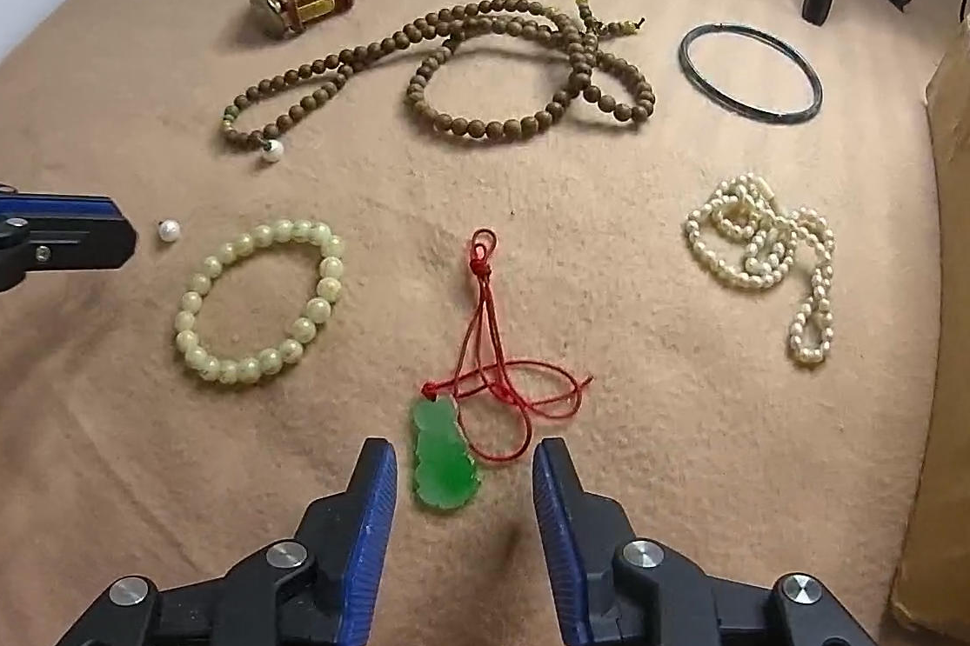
To tow the brown-strapped watch further from the centre of the photo, which side of it should the rope be tied to, right or left? left
If this photo were printed and then turned round through a full circle, which side would the brown-strapped watch be on, left or right? left
Suppose you skip the green jade pendant except when it is nearer the camera than the brown-strapped watch. Do you skip the green jade pendant? no
